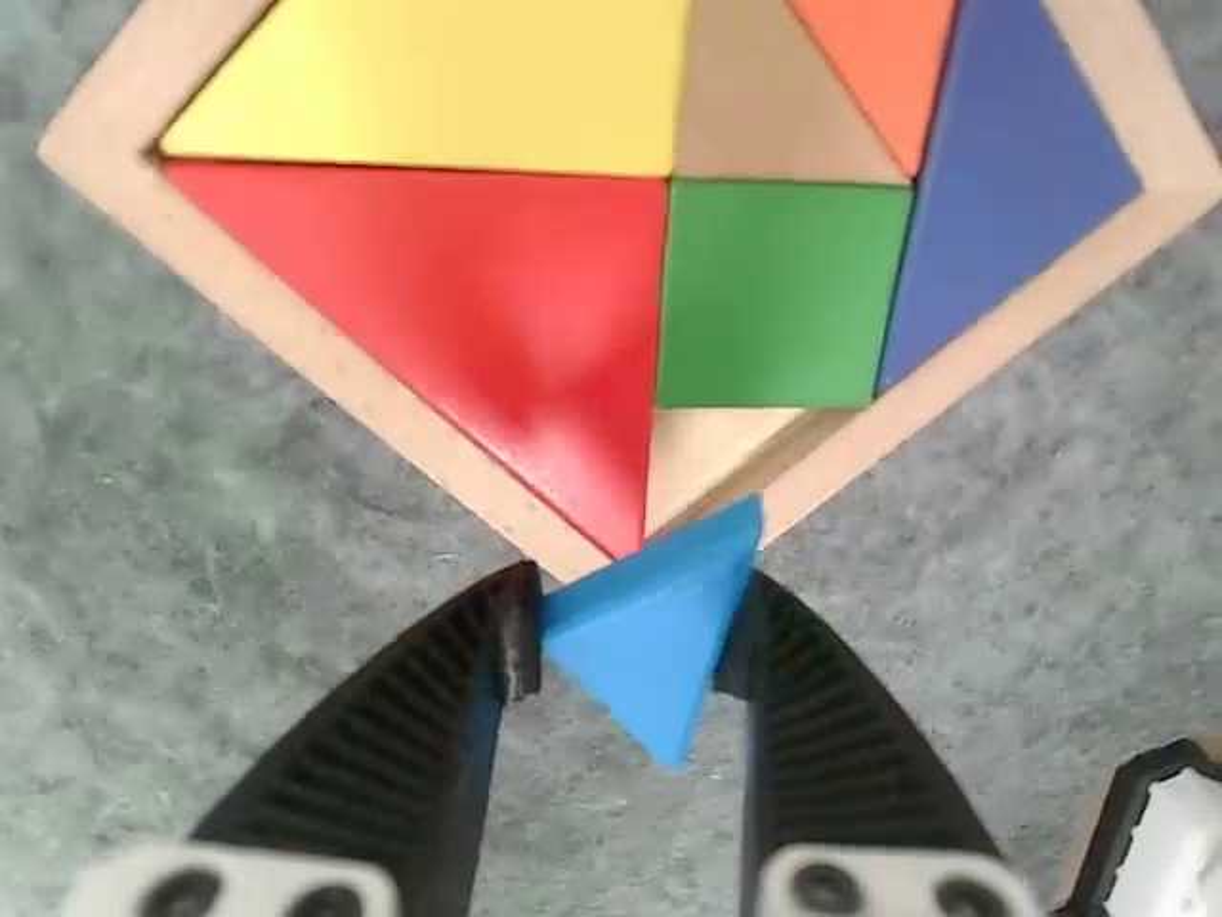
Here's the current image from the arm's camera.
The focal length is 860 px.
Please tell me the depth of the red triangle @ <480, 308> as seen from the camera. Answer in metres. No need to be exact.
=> 0.13m
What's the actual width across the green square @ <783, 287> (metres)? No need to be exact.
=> 0.04m
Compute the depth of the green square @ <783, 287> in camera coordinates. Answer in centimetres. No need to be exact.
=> 13cm
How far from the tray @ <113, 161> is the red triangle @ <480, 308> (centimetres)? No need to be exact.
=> 5cm
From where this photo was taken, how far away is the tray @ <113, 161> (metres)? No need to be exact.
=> 0.12m
